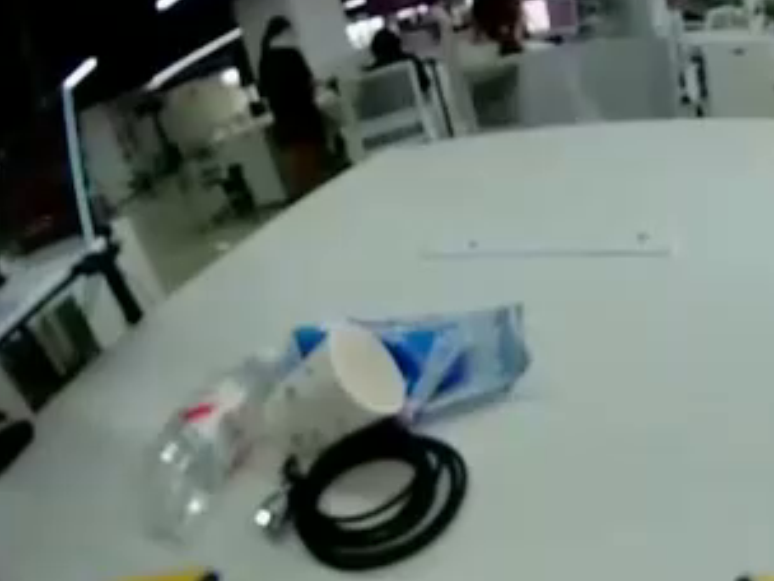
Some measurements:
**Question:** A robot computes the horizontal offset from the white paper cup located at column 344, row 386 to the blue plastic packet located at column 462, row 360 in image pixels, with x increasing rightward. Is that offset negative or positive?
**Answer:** positive

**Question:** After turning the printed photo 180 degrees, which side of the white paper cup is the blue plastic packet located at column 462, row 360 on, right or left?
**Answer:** left

